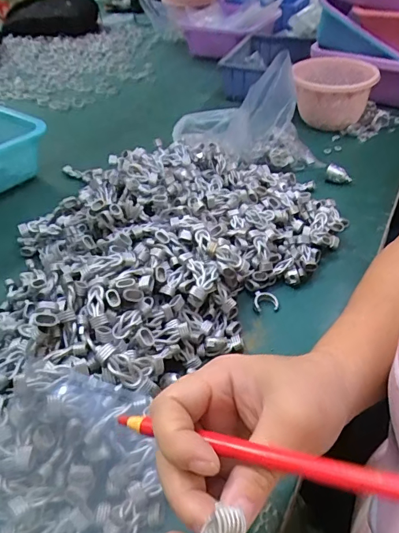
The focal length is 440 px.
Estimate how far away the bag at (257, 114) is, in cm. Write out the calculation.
Edge pixels: (172, 131), (324, 165)
Physical size ≈ 22.3 cm
Apparent size = sqrt((324 - 172)^2 + (165 - 131)^2) = 156 px
Distance from the camera = focal length * physical size / apparent size = 440 * 22.3 / 156 = 62.9 cm
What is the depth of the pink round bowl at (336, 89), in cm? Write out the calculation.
Edge pixels: (292, 76), (380, 76)
Physical size ≈ 14.7 cm
Apparent size = 380 - 292 = 88 px
Distance from the camera = focal length * physical size / apparent size = 440 * 14.7 / 88 = 73.5 cm
